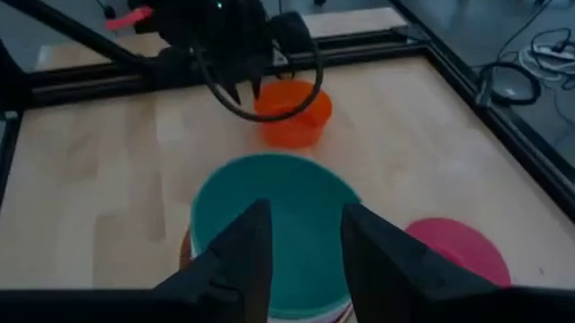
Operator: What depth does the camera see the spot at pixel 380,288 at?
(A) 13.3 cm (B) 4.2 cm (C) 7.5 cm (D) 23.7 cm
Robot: C
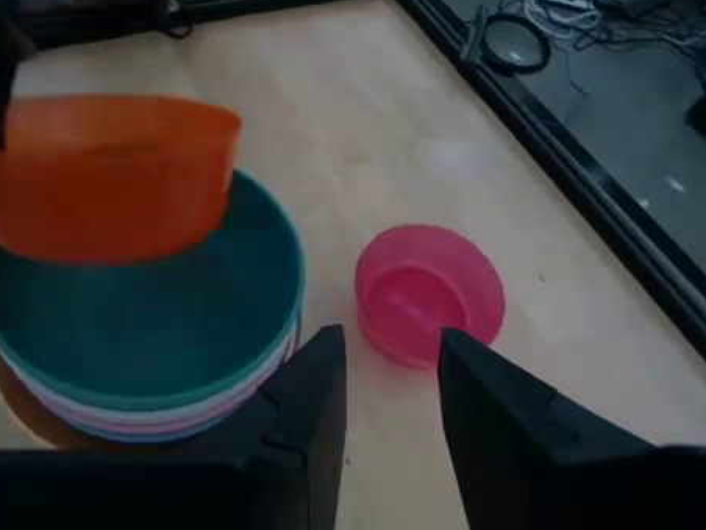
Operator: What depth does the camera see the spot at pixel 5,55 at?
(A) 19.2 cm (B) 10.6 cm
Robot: A
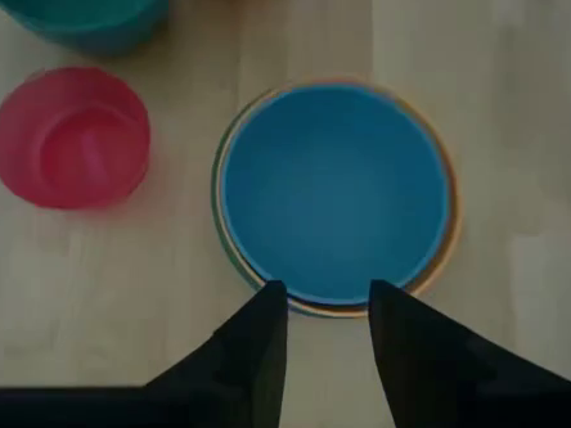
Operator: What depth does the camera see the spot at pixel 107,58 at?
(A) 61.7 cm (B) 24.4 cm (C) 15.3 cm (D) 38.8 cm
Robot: D
